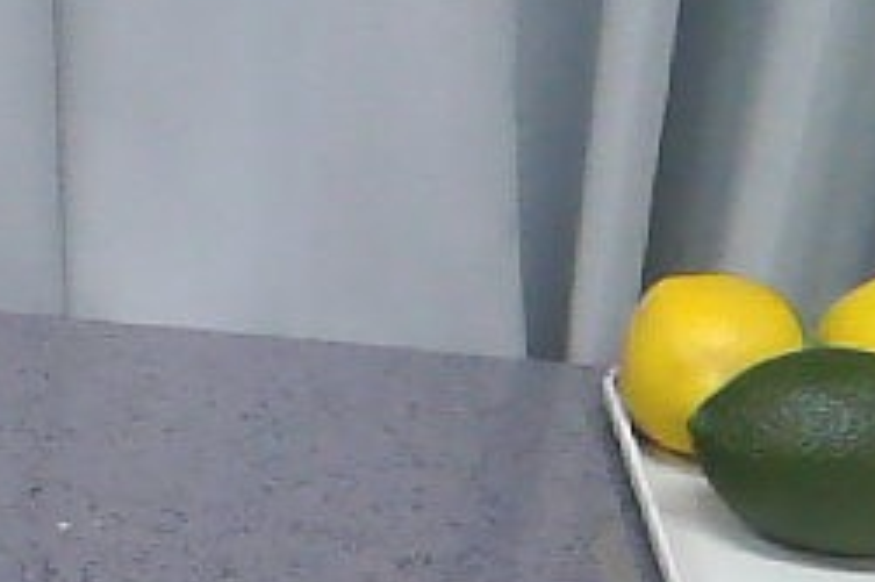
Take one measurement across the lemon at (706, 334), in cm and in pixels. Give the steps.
Actual size: about 6.3 cm
Edge pixels: (628, 410), (758, 284)
Size in the image = sqrt((758 - 628)^2 + (410 - 284)^2) = 181 px
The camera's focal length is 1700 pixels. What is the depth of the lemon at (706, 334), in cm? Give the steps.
Distance from the camera = focal length * actual size / size in the image = 1700 * 6.3 / 181 = 59.2 cm
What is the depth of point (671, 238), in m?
0.712
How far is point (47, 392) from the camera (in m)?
0.634
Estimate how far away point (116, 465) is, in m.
0.583
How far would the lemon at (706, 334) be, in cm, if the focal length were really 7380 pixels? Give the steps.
Distance from the camera = focal length * actual size / size in the image = 7380 * 6.3 / 181 = 256.9 cm
